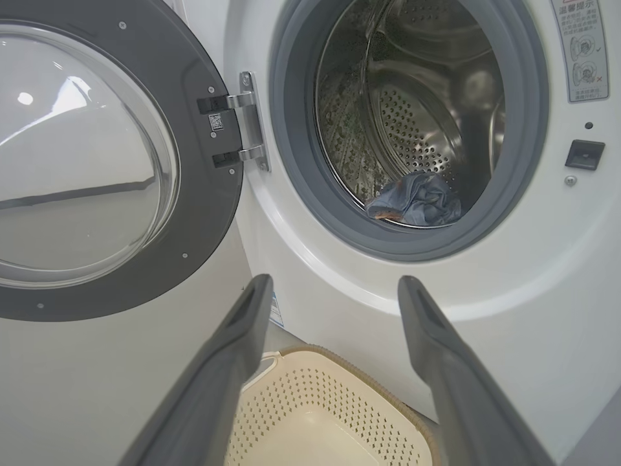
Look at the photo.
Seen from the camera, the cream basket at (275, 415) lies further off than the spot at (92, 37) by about 164 mm.
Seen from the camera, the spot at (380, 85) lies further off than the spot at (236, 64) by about 205 mm.
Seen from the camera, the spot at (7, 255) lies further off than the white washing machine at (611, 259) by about 149 mm.
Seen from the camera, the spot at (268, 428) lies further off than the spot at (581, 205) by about 251 mm.
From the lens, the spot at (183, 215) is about 451 mm away.
